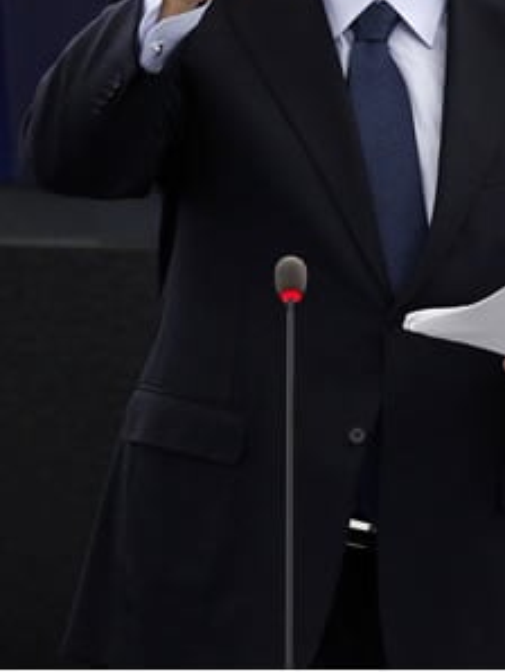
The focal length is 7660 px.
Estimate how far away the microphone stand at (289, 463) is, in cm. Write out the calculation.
Edges: (289, 301), (289, 669)
Actual size ≈ 28.7 cm
Size in the image = 669 - 301 = 368 px
Distance = focal length × actual size / size in the image = 7660 × 28.7 / 368 = 597.4 cm
